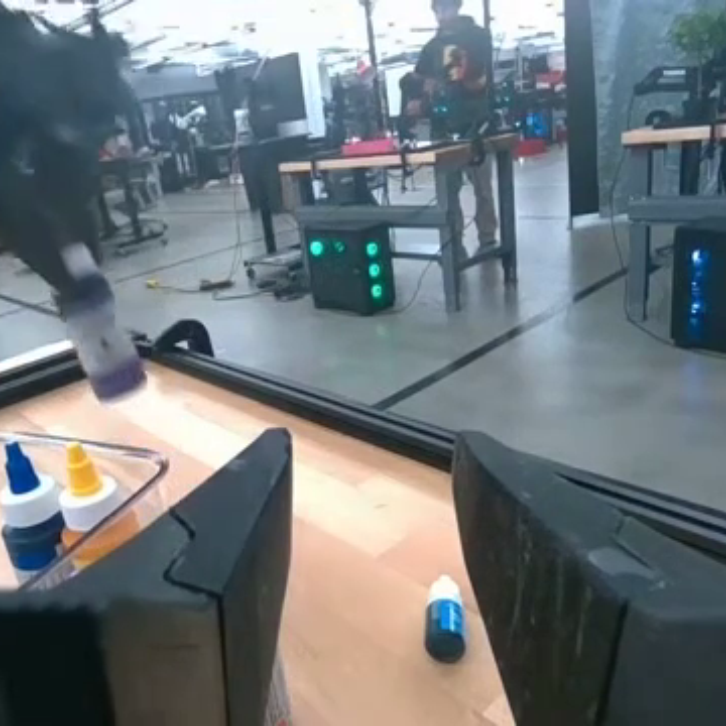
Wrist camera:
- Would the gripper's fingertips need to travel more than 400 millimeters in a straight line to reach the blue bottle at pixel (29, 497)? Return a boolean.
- False
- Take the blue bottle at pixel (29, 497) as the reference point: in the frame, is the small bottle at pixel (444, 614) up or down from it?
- Down.
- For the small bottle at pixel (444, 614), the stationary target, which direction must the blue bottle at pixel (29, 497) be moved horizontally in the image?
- Right.
